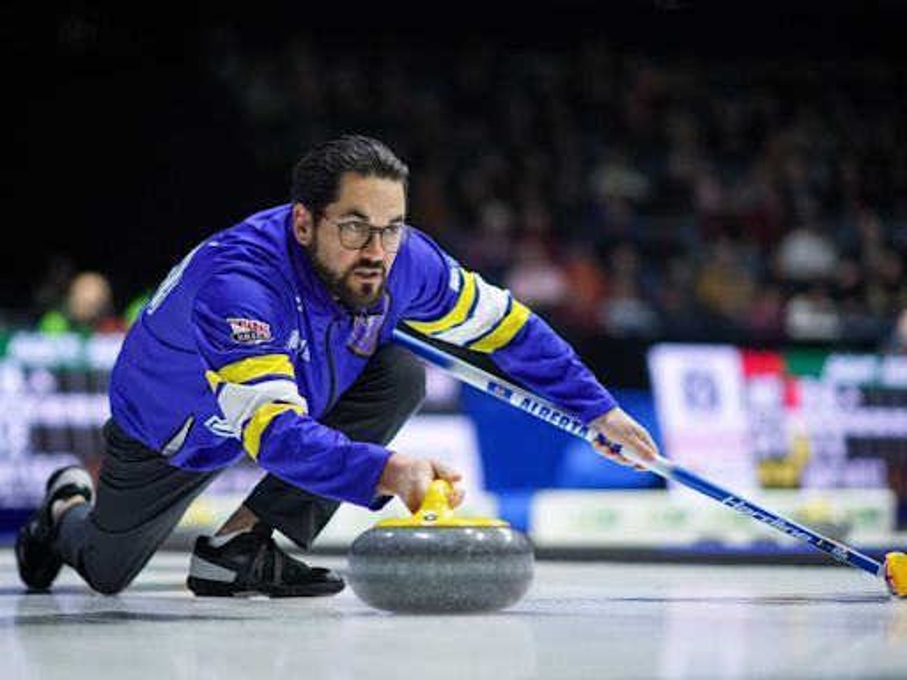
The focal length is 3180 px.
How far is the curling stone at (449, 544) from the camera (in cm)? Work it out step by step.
Opposite edges: (348, 551), (533, 551)
Real span ≈ 38.4 cm
Span in the image = 533 - 348 = 185 px
Depth = focal length × real span / span in the image = 3180 × 38.4 / 185 = 660.1 cm
